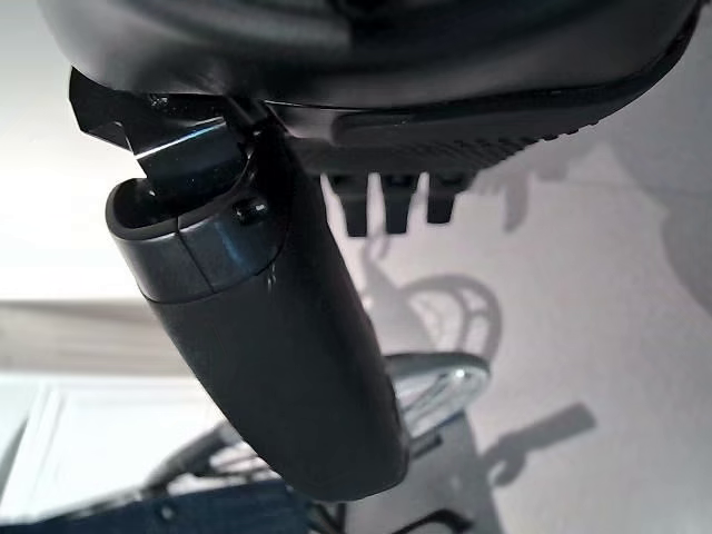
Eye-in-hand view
As seen in the photo, which lies farther from the camera: pixel (277,359) or pixel (474,456)? pixel (474,456)
Pixel (312,399) vs pixel (486,466): is the first one farther from the camera? True or false? False
How long would a straight line from pixel (486,466) to pixel (277,359) be? Roughly is fine. I get 25 in.
How far is pixel (317,227) from me, looking through this camera? Roughly is fine. About 3 in.
